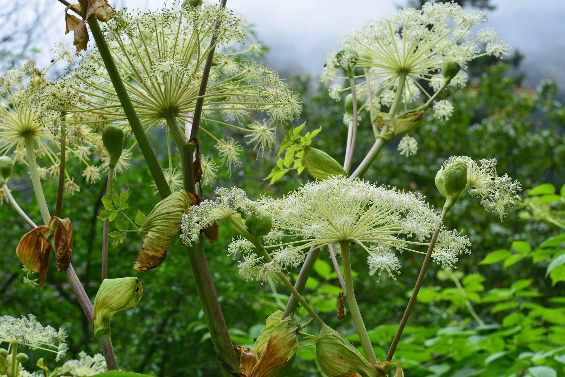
(1) Tell which of the pale green umbel center at <177, 78> and the green bud sheath at <114, 301> is physically bigger.
Solution: pale green umbel center
(2) How long is the thin branching stalk at <415, 289> please, in centimeters?
Solution: 12
(3) The white umbel flower cluster at <326, 224>, length end to end, in centimeters?
Solution: 22
(4) The thick green stem at <129, 109> is how far from the pale green umbel center at <177, 78>, in centimeters?
Solution: 8
(5) please estimate depth for the thin branching stalk at <415, 289>
[centimeters]
Solution: 48
